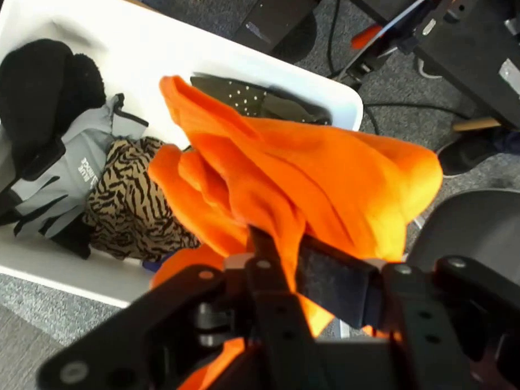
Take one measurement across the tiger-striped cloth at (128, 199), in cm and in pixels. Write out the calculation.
Real size ≈ 16.1 cm
Edges: (110, 147), (151, 261)
Size in the image = √((151 - 110)² + (261 - 147)²) = 121 px
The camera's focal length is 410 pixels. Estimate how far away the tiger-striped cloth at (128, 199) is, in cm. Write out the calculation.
Distance from the camera = focal length · real size / size in the image = 410 · 16.1 / 121 = 54.6 cm
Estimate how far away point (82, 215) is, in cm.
51.6
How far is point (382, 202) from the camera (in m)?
0.16
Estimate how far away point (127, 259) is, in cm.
56.9
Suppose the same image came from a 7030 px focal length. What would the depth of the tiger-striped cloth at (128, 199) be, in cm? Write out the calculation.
Distance from the camera = focal length · real size / size in the image = 7030 · 16.1 / 121 = 935.4 cm
